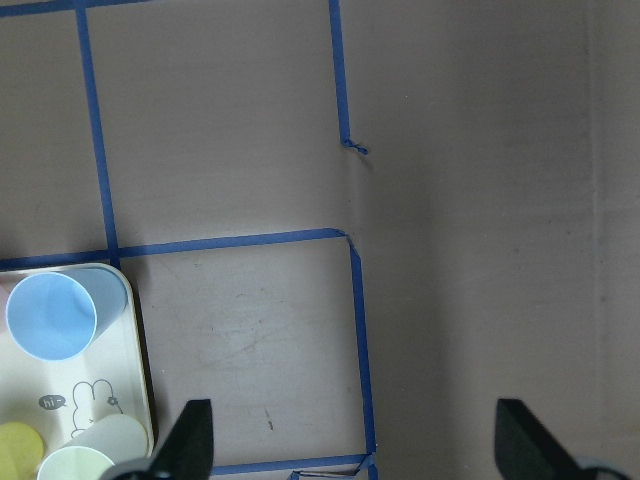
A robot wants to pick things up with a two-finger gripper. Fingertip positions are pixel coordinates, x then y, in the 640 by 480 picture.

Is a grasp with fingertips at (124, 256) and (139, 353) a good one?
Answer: No

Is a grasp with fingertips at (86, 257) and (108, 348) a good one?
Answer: Yes

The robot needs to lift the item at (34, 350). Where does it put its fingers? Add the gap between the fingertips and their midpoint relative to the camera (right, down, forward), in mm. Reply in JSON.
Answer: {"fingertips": [[65, 261], [90, 355]], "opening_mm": 89, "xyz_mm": [-221, 61, 419]}

